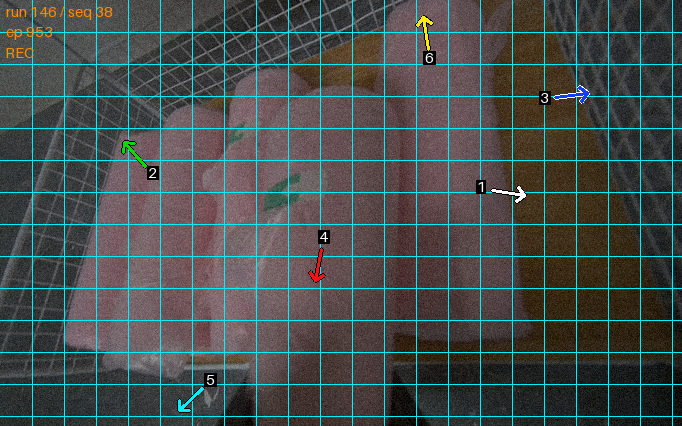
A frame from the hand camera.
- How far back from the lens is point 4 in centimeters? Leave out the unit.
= 7.8
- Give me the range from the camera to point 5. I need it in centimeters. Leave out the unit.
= 19.1
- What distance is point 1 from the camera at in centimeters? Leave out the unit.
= 14.2
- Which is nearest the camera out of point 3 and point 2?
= point 3
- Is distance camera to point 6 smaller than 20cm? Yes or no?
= yes
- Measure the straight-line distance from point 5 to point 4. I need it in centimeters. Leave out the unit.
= 17.7
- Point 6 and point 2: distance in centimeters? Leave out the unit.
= 20.9
